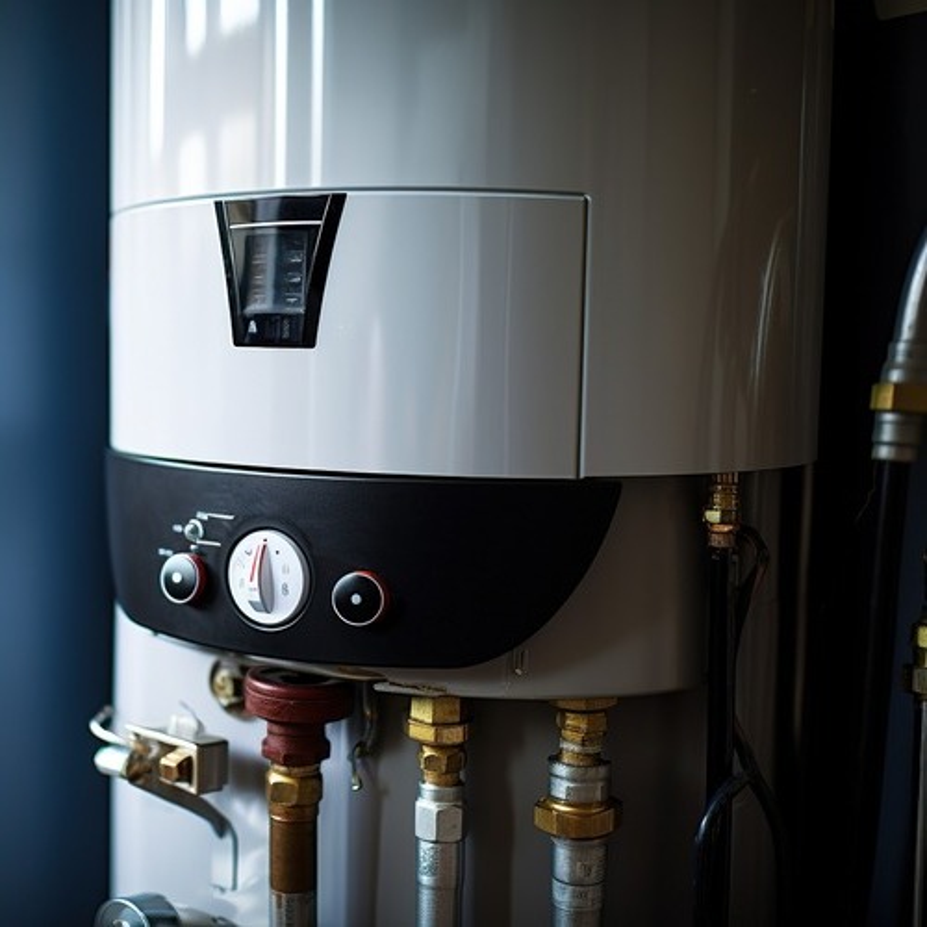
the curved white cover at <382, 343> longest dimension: 0.236 m
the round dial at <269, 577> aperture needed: 0.051 m
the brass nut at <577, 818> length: 0.045 m
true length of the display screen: 0.078 m
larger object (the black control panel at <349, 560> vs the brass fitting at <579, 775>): the black control panel
